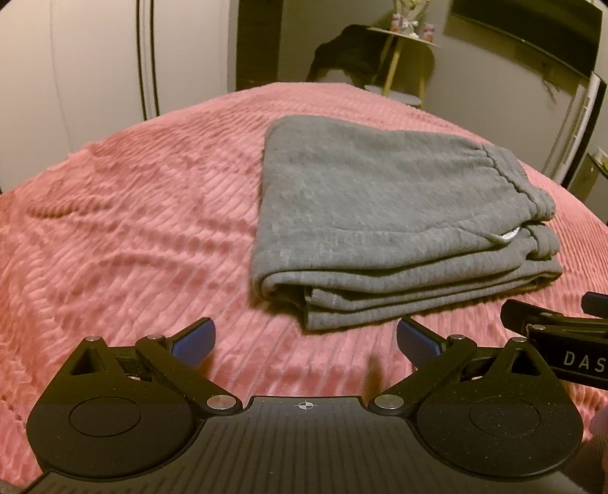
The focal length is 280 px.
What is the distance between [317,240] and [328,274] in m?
0.020

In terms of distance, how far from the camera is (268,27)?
2.036 meters

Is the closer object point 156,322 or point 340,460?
point 340,460

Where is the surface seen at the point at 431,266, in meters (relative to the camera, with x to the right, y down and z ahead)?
(0.085, 0.011, 0.175)

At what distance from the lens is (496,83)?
1.273 m

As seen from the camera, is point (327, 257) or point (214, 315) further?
point (214, 315)

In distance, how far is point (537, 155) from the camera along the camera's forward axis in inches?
51.93

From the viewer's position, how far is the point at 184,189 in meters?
0.273

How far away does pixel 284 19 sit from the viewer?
1.950 metres

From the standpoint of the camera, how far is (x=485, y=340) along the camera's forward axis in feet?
0.583

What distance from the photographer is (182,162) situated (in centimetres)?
31.0

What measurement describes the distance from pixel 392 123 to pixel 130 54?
3.532 ft

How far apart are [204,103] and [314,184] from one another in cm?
42.9

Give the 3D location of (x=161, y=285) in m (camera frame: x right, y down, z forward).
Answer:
(-0.108, 0.027, 0.192)

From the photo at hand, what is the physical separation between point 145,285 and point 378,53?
1983mm

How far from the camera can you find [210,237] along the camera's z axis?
23.0 centimetres

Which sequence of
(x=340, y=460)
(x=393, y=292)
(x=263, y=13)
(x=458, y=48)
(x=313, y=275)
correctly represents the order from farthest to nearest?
(x=263, y=13) > (x=458, y=48) > (x=393, y=292) > (x=313, y=275) > (x=340, y=460)

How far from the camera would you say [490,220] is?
0.635ft

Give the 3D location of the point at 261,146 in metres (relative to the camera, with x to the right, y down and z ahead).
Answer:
(-0.057, -0.136, 0.354)

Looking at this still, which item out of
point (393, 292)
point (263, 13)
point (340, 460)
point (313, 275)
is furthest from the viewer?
point (263, 13)

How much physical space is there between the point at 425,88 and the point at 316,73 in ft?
2.554

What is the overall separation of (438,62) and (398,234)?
6.563 ft

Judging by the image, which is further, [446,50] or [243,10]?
[243,10]
